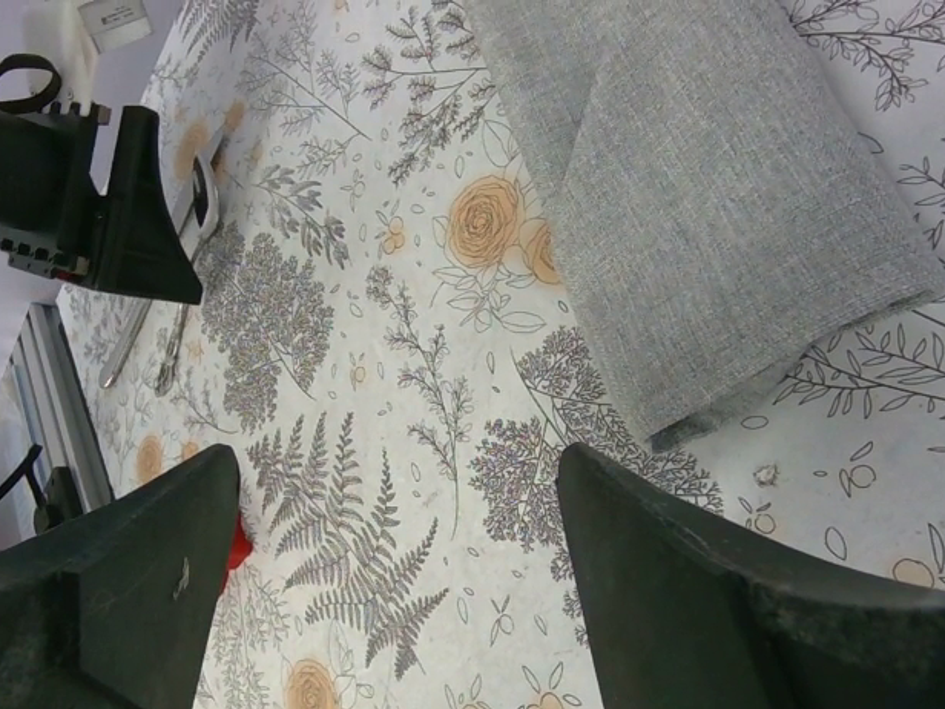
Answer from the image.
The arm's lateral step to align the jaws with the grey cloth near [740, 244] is 9.5 centimeters right.
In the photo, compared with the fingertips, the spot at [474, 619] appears lower.
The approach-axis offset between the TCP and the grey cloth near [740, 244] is 6.3 centimeters.
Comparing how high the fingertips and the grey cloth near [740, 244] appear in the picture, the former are lower.
